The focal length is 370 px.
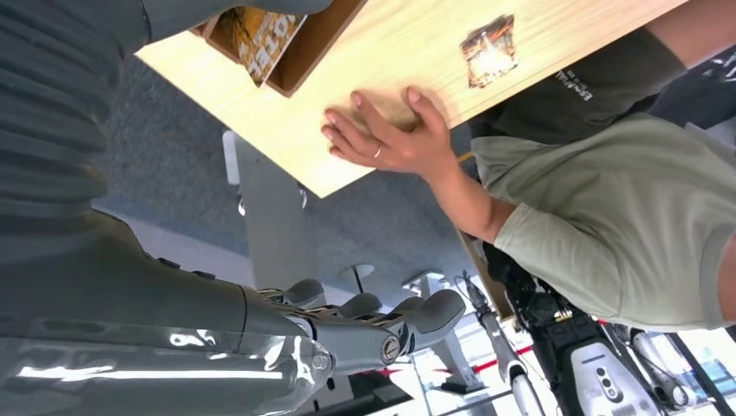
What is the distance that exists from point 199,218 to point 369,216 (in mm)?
944

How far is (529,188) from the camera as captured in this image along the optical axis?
2.600 ft

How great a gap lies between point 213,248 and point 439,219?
1.474 m

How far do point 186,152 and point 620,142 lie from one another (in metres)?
1.393

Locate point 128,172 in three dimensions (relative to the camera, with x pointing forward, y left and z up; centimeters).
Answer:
(141.8, 91.1, 15.2)

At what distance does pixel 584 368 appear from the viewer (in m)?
1.536

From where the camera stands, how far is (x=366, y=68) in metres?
0.403

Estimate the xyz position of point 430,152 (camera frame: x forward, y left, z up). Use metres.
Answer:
(0.486, -0.083, 0.079)

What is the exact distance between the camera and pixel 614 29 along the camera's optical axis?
0.462 meters

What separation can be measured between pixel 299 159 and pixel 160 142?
1113 mm

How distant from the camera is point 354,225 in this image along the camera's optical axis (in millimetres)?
2296

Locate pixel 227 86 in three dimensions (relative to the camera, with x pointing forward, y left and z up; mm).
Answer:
(373, 140, 127)

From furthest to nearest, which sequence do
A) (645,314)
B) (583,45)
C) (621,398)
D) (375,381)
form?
(621,398), (375,381), (645,314), (583,45)

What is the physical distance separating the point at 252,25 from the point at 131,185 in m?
1.534

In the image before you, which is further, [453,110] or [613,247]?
[613,247]

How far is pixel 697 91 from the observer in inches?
84.64

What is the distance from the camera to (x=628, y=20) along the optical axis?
457mm

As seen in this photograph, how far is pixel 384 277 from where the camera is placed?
323.5cm

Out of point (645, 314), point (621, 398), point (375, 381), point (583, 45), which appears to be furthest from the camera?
point (621, 398)

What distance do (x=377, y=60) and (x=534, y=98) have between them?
15.69 inches

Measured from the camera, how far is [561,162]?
0.748 meters

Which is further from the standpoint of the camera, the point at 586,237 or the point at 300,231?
the point at 300,231

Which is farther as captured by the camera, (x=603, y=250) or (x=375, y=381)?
(x=375, y=381)
